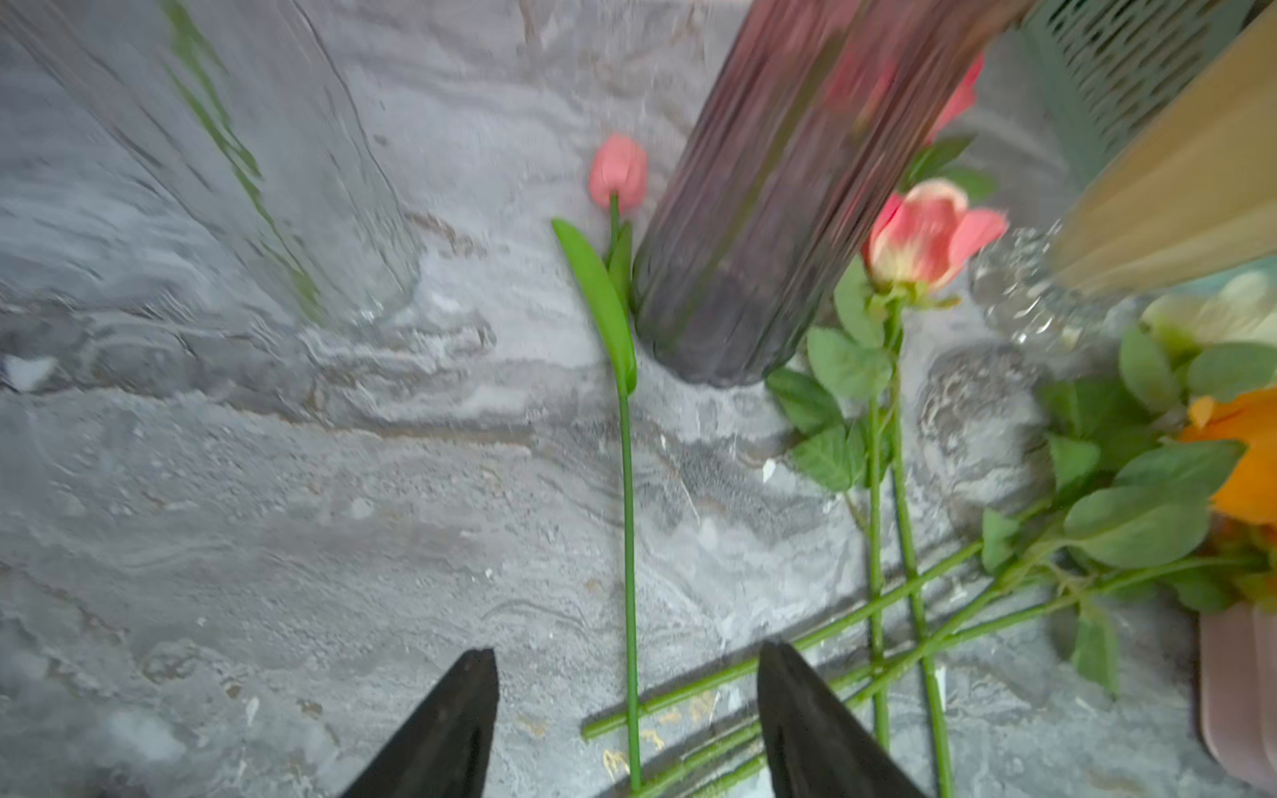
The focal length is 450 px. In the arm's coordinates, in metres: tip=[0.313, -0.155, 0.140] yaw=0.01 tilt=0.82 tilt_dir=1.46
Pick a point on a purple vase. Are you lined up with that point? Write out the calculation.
Purple vase: at (795, 208)
Where the gripper would land if lowered straight down: (592, 613)
Offset right in the picture ≈ 0.061 m
Offset up in the picture ≈ 0.130 m
Picture right, in the arm's axes = (cos(yaw), sin(yaw)) = (cos(0.01), sin(0.01)) = (1.000, 0.010)
Picture up, in the arm's axes = (-sin(yaw), cos(yaw)) = (-0.010, 1.000)
Move = offset right × picture right + offset up × picture up = 0.061 × (1.000, 0.010) + 0.130 × (-0.010, 1.000) = (0.060, 0.131) m
Target = tip + move = (0.313, -0.155) + (0.060, 0.131) = (0.373, -0.024) m
Length of the move = √(0.060² + 0.131²) = 0.144 m
Lined up (within 0.02 m)? 0.144 ≥ 0.02, so no
